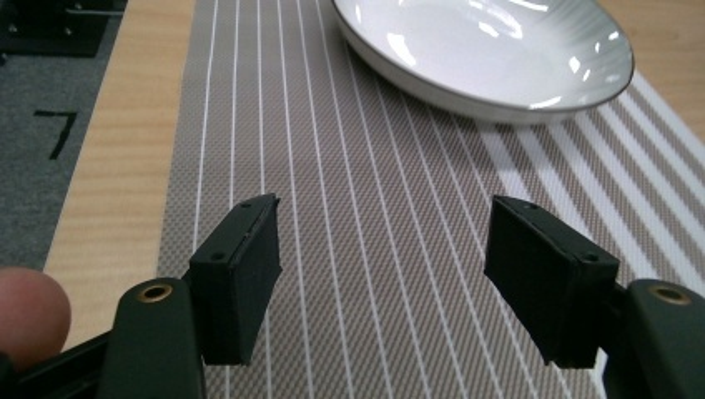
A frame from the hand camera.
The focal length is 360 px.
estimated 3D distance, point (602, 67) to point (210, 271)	24.5 centimeters
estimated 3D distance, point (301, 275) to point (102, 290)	6.8 centimeters
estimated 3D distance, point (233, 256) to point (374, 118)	13.4 centimeters
